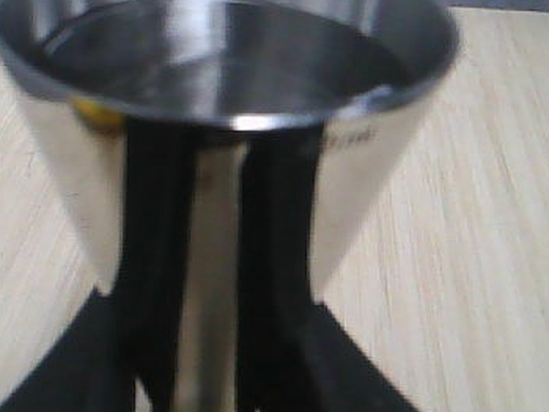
What's the camera's distance to the surface at (411, 362)? Give it in millimetres. Digits only.
Answer:
196
whether the surface at (104, 255) is farther from the viewer than the surface at (398, 238)
Answer:
no
Determine whether the surface at (331, 22) is positioned at a distance of less than 50 mm from the camera.
Answer:
no
Distance from camera: which is greater, the surface at (346, 392) or the surface at (305, 164)?
Answer:
surface at (346, 392)
If I drew a straight line from the surface at (398, 238) to the surface at (411, 362), how long would it be? Give it in millimetres. Digits only.
Answer:
43
If I'm looking through this camera, how far away is the surface at (165, 389)? Give it in millimetres. Digits only.
Answer:
96
